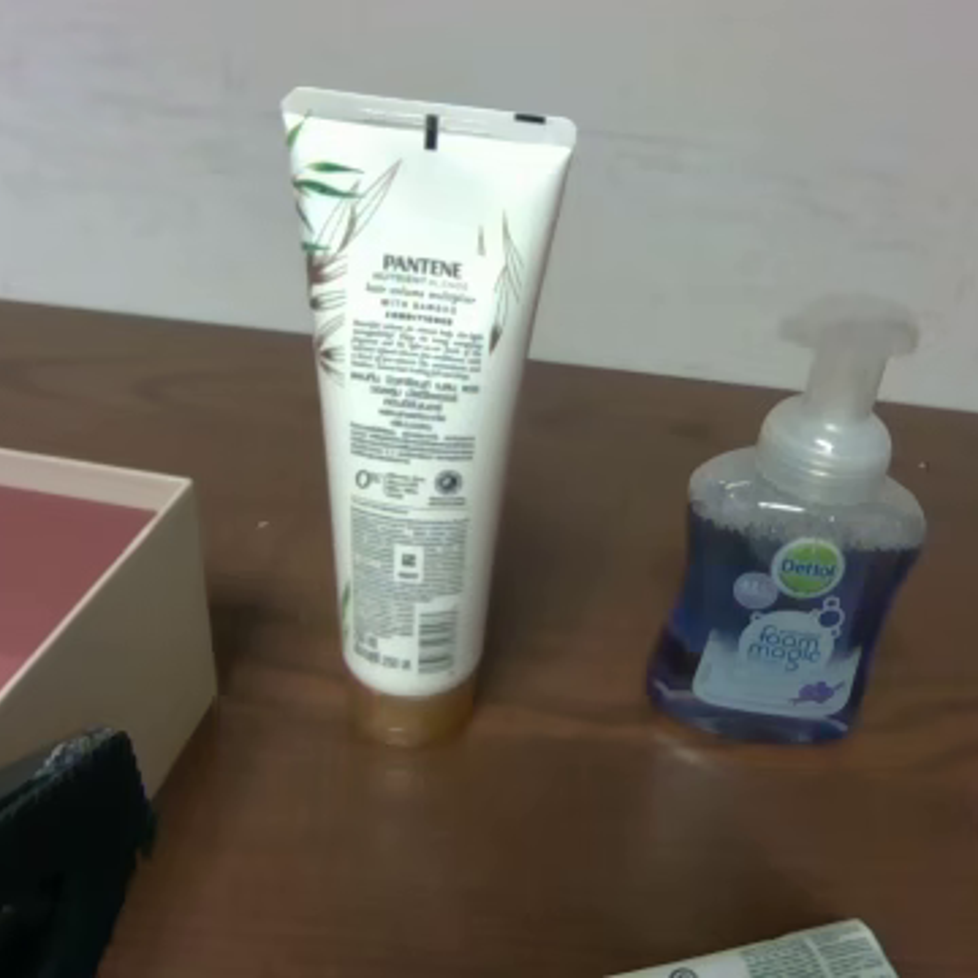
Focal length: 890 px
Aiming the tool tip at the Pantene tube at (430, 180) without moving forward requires 0.033 metres left and 0.048 metres up.
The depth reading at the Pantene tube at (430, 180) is 0.229 metres.
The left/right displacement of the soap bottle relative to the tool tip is 0.080 metres right.
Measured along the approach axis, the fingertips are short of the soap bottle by 0.180 metres.
